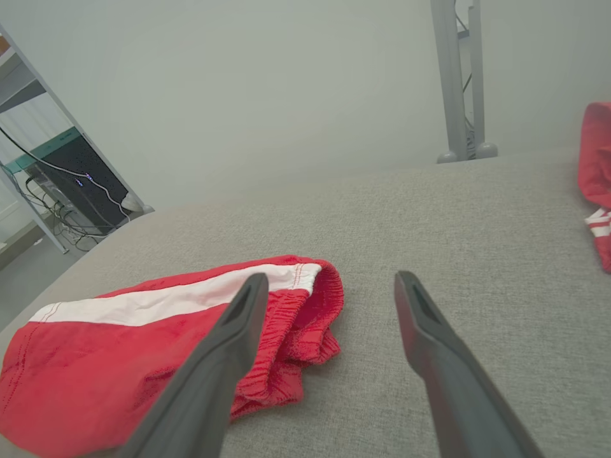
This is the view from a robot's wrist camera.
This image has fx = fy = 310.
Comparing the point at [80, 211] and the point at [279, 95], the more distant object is the point at [80, 211].
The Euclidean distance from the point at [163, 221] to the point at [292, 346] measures 45cm.
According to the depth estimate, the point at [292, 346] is 17cm from the camera.
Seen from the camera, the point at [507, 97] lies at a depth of 53cm.
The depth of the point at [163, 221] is 55cm.
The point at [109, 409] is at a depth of 18cm.
